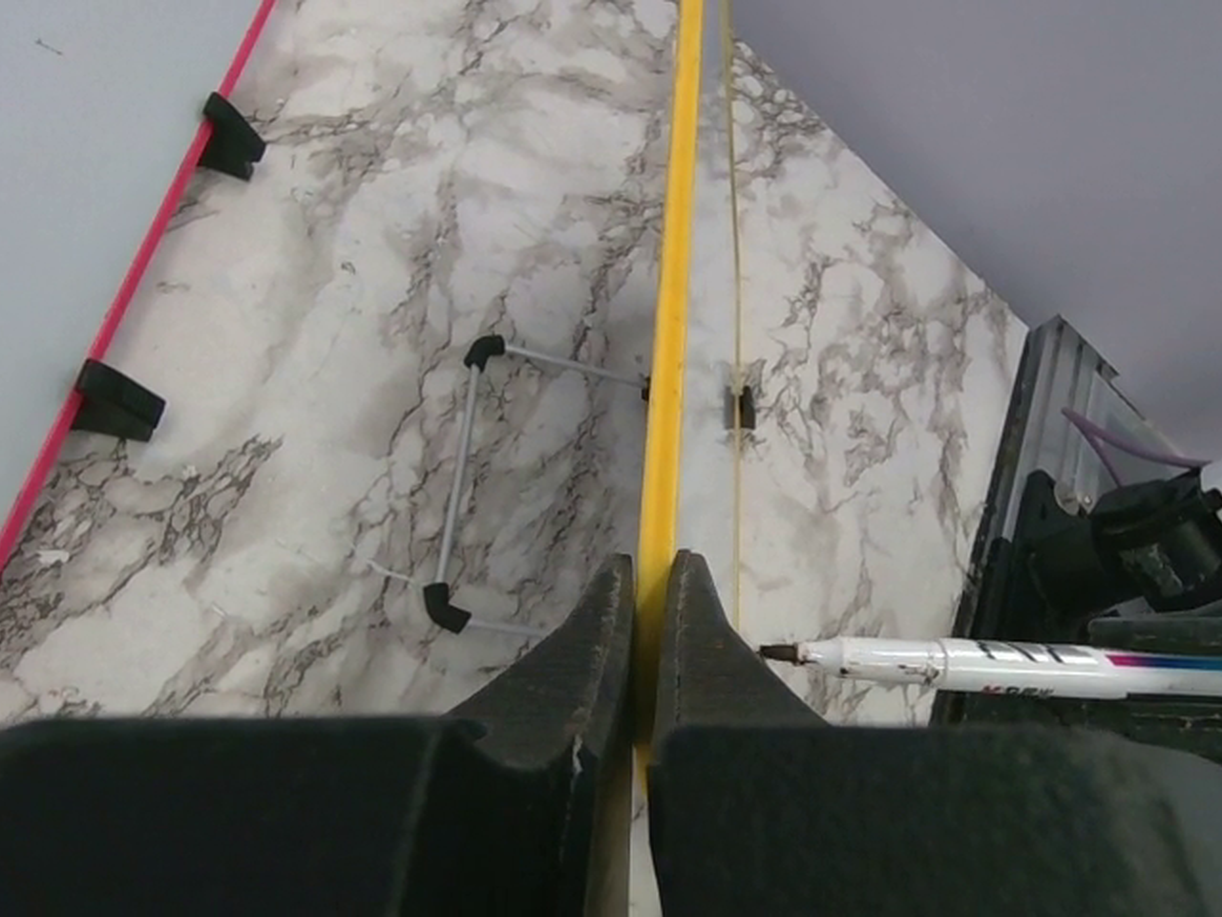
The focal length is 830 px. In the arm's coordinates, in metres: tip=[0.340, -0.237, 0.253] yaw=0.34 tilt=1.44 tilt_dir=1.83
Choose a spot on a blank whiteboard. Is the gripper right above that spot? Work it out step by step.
Blank whiteboard: pixel (42, 132)
Spot straight below the gripper: (368, 786)
Gap right in the image ≈ -0.166 m
Gap up in the image ≈ 0.190 m
Image right, in the arm's axes = (cos(yaw), sin(yaw)) = (cos(0.34), sin(0.34)) = (0.943, 0.333)
Image up, in the arm's axes = (-sin(yaw), cos(yaw)) = (-0.333, 0.943)
Move = gap right * image right + gap up * image up = -0.166 * (0.943, 0.333) + 0.190 * (-0.333, 0.943) = (-0.220, 0.124) m
Target = tip + move = (0.340, -0.237) + (-0.220, 0.124) = (0.120, -0.113) m
Distance to move = sqrt((-0.220)^2 + 0.124^2) = 0.253 m
Lined up (within 0.02 m)? 0.253 >= 0.02, so no
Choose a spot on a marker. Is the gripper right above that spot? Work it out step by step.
Marker: pixel (982, 667)
Spot straight below the gripper: (368, 786)
Gap right in the image ≈ 0.064 m
Gap up in the image ≈ -0.011 m, after correcting for the viewing angle (in raw pixels, the point is above the landing spot)
Image right, in the arm's axes = (cos(yaw), sin(yaw)) = (cos(0.34), sin(0.34)) = (0.943, 0.333)
Image up, in the arm's axes = (-sin(yaw), cos(yaw)) = (-0.333, 0.943)
Move = gap right * image right + gap up * image up = 0.064 * (0.943, 0.333) + (-0.011) * (-0.333, 0.943) = (0.064, 0.011) m
Target = tip + move = (0.340, -0.237) + (0.064, 0.011) = (0.404, -0.226) m
Distance to move = sqrt(0.064^2 + 0.011^2) = 0.065 m
Lined up (within 0.02 m)? 0.065 >= 0.02, so no
